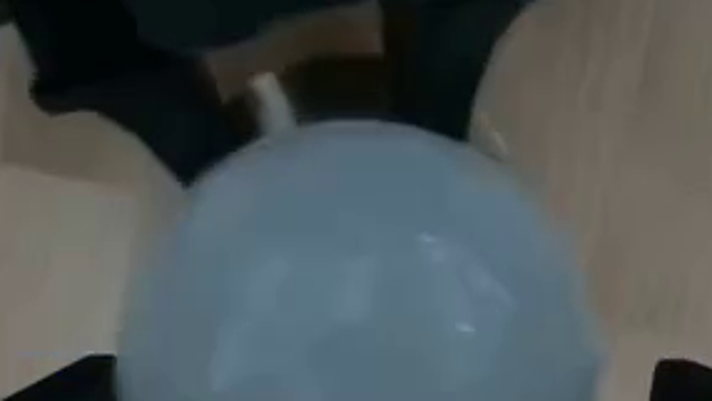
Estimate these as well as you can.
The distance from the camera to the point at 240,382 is 9 centimeters.
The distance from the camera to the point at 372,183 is 10 centimeters.
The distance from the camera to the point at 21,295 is 23 centimeters.
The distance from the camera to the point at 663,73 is 23 centimeters.
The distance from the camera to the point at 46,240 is 23 centimeters.
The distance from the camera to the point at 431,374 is 9 centimeters.
